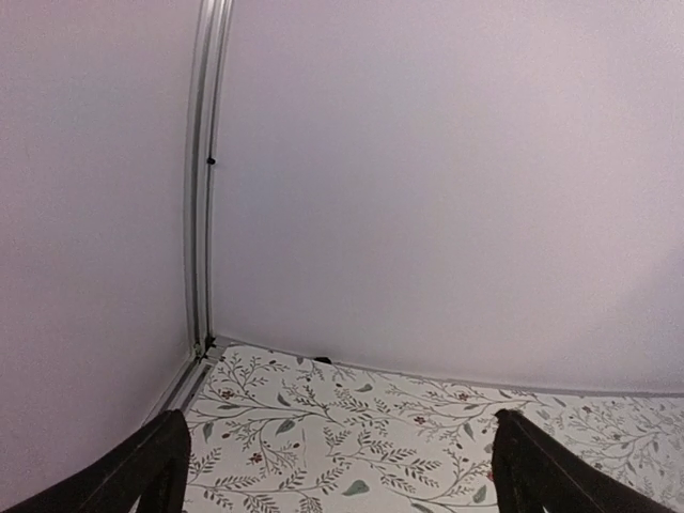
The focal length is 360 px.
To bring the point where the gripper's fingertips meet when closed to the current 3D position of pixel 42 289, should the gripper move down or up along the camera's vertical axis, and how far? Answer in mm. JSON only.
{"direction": "up", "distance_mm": 22}

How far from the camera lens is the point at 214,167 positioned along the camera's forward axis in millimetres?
466

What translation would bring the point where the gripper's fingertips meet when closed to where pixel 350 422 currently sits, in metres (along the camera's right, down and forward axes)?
(0.014, 0.169, 0.341)

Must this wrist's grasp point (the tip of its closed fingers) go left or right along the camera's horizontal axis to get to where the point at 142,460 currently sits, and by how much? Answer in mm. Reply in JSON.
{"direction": "left", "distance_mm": 47}

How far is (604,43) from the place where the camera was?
34.0cm

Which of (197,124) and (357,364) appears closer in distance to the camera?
(197,124)

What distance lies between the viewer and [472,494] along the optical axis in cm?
34.3

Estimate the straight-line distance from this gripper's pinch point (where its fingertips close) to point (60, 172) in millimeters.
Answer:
280

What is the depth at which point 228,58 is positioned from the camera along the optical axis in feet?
1.347

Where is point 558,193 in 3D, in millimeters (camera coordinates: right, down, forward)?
(296, -77, 426)

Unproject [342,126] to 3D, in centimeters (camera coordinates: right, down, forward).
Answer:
(0.5, -15.3, 43.1)

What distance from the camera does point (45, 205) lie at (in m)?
0.216

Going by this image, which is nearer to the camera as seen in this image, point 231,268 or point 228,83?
point 228,83

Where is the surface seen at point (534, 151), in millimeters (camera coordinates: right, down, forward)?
(252, -129, 411)

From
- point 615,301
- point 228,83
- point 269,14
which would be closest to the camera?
point 269,14

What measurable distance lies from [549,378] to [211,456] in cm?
54.2

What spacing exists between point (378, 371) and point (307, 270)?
20.1cm

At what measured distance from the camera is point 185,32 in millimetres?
349

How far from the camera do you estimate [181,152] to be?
422 millimetres

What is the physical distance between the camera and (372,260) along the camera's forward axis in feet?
1.611

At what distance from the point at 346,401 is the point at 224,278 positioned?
25.2 centimetres

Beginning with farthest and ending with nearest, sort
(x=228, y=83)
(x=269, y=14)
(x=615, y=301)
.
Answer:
1. (x=615, y=301)
2. (x=228, y=83)
3. (x=269, y=14)

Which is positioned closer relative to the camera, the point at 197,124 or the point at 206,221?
the point at 197,124

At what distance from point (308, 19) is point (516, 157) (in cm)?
31.3

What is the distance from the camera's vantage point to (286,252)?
0.501 m

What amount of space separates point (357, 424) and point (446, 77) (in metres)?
0.448

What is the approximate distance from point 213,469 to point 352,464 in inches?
6.23
